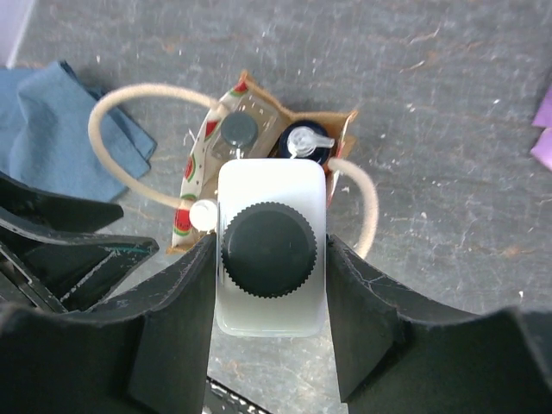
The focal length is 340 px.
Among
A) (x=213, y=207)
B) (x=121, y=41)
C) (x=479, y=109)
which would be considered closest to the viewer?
(x=213, y=207)

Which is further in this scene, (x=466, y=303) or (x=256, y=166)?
(x=466, y=303)

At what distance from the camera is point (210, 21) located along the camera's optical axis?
0.512 m

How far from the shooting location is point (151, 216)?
1.755 ft

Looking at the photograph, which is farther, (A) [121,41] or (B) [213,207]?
(A) [121,41]

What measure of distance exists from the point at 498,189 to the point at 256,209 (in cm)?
44.5

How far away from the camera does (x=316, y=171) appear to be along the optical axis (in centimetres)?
13.6

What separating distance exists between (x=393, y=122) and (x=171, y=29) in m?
0.370

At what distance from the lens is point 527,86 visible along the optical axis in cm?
43.8

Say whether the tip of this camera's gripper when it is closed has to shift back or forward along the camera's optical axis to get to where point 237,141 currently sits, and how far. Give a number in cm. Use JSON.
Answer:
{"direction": "forward", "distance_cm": 17.1}

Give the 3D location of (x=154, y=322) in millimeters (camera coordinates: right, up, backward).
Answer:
(-24, -22, -66)

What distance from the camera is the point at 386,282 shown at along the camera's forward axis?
9.3 cm

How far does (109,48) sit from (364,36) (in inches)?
15.83

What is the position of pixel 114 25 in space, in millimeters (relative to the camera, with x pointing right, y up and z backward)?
(-262, 297, -541)

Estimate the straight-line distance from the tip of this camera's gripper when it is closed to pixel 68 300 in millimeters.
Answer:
172

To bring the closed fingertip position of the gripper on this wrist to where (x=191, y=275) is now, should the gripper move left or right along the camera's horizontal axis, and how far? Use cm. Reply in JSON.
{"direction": "left", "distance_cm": 2.3}

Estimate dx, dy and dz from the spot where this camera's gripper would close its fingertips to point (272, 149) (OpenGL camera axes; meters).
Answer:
(-0.001, 0.083, -0.232)

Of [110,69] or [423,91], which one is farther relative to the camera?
[110,69]

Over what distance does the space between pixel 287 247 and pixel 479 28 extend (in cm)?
49.4

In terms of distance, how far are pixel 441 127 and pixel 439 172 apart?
6.1 centimetres

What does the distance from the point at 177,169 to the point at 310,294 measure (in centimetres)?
43.8

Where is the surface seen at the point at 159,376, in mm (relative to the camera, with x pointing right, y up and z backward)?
(-24, -35, -69)

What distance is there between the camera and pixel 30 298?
0.209m

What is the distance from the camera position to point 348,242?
18.99 inches

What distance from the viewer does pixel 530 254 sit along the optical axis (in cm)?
44.1

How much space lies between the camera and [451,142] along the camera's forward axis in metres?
0.456

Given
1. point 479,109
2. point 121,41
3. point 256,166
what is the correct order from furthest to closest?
point 121,41 → point 479,109 → point 256,166
